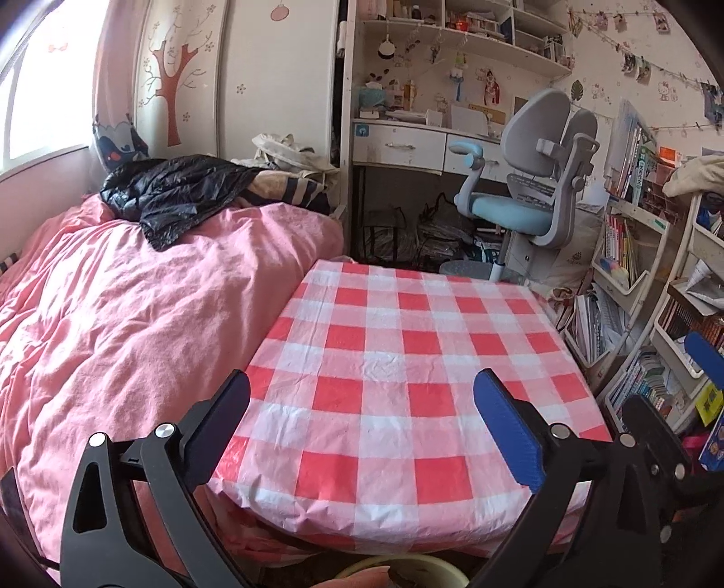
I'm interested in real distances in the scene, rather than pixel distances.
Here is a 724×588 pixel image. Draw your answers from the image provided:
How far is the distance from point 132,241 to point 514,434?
0.744m

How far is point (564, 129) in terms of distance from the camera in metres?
0.562

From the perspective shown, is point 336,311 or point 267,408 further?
point 336,311

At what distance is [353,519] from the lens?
186 millimetres

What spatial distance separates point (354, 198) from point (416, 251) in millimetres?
477

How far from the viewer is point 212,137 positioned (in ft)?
3.488

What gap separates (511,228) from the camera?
756 millimetres

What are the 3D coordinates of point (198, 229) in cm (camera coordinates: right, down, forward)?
(-38.2, -15.3, 56.8)

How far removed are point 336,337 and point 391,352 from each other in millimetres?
84

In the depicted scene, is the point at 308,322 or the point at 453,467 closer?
the point at 453,467

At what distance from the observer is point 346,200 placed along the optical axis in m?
1.169

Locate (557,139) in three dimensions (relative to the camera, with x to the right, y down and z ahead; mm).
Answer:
(597, -471, 590)

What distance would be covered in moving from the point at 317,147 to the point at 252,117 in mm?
360

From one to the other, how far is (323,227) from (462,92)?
4.624 ft

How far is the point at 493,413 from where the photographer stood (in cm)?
9.4

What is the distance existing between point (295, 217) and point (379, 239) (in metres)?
0.898

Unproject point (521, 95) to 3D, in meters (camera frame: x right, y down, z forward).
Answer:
(1.042, -1.287, 1.231)

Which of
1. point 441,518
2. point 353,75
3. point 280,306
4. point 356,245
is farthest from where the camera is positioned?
point 356,245

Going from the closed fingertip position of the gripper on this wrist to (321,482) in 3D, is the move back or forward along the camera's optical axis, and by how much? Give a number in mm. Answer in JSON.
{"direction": "forward", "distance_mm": 85}

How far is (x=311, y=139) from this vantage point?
108.1 centimetres

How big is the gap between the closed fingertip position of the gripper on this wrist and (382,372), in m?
0.235

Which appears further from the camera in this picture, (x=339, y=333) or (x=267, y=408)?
(x=339, y=333)

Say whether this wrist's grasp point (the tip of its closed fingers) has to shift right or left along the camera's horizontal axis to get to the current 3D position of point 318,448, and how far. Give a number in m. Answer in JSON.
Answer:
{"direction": "left", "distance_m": 0.042}

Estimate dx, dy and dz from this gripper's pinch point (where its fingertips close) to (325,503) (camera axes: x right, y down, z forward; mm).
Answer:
(-31, 151, 65)

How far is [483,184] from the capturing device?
1.176 m

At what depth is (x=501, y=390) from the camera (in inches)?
3.66

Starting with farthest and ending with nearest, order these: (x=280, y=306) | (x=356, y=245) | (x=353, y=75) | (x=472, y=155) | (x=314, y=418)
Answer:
(x=356, y=245) > (x=353, y=75) > (x=472, y=155) > (x=280, y=306) > (x=314, y=418)
